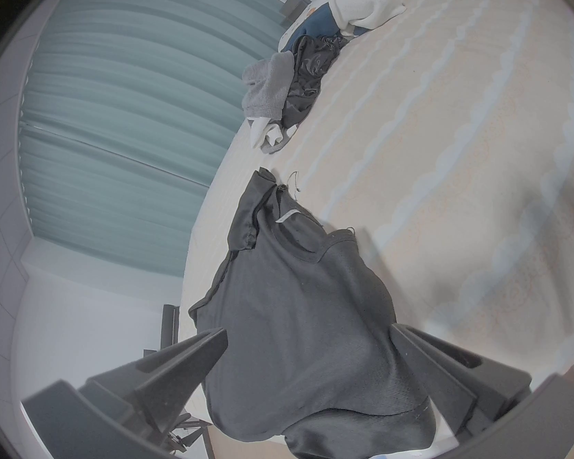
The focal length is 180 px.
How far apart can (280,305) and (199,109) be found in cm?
162.3

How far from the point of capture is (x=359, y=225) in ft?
0.51

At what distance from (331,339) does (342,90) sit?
34.8 cm

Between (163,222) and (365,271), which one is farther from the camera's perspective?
(163,222)

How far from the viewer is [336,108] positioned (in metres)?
0.24

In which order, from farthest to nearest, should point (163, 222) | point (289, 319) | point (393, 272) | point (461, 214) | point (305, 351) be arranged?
1. point (163, 222)
2. point (289, 319)
3. point (305, 351)
4. point (393, 272)
5. point (461, 214)

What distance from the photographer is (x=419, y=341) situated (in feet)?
0.19

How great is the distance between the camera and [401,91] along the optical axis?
0.489 ft

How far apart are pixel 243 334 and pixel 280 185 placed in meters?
0.26

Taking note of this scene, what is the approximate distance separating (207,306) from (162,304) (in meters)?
2.35

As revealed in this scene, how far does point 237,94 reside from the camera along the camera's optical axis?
3.983ft

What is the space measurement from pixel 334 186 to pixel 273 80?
263 mm

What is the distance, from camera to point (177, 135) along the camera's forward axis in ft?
4.28

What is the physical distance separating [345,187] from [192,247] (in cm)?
125.9

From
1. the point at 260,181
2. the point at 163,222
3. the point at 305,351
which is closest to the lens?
the point at 305,351

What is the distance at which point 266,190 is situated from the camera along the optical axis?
11.45 inches

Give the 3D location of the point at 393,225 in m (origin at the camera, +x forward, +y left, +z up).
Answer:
(0.128, -0.085, 0.004)

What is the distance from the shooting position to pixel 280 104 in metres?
0.30

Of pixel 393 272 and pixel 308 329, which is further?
pixel 308 329

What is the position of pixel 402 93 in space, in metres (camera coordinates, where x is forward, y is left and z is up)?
(0.147, -0.125, 0.155)

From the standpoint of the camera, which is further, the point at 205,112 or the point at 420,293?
the point at 205,112

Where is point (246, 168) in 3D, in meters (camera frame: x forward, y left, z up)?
(0.553, 0.131, 0.195)

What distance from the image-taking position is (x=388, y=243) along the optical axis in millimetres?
127
